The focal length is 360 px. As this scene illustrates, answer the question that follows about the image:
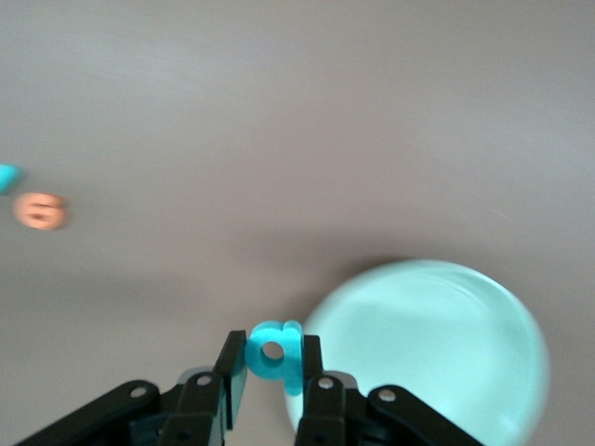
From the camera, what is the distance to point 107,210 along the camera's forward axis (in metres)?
0.266

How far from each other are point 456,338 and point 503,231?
96 millimetres

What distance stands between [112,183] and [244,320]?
5.66 inches

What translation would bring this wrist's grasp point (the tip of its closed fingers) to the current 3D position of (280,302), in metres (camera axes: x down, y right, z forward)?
(0.002, -0.005, 0.122)

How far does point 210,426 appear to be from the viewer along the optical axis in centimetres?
9.0

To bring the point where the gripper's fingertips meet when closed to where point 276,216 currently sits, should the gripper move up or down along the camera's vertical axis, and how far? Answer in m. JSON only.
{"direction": "up", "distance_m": 0.065}

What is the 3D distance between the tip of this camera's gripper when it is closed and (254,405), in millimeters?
168

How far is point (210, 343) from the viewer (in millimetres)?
289

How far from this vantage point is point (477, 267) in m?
0.291

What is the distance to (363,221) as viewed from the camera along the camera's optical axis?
0.278m

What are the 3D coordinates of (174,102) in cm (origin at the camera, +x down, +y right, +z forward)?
(-8.7, -8.9, 25.5)

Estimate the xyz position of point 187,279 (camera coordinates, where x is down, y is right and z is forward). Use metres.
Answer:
(0.043, -0.087, 0.279)

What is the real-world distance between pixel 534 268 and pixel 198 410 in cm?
29.4

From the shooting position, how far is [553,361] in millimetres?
311

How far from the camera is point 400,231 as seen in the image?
0.281 m

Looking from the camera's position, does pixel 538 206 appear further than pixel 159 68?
Yes

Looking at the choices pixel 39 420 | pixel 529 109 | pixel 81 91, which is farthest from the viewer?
pixel 39 420

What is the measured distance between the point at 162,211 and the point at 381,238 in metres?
0.168

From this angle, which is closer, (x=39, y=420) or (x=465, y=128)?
(x=465, y=128)

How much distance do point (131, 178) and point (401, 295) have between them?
0.735ft

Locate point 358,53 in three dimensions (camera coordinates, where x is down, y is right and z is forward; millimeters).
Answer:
(-123, 42, 257)

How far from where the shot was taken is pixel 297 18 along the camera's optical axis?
0.250 meters

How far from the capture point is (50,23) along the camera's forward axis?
242 mm

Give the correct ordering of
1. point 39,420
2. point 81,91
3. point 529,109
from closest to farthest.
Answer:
1. point 81,91
2. point 529,109
3. point 39,420

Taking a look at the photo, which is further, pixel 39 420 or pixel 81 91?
pixel 39 420

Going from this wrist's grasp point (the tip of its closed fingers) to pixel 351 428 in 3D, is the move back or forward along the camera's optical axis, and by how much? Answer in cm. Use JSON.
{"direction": "back", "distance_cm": 5.8}

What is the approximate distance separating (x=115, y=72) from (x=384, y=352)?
0.964ft
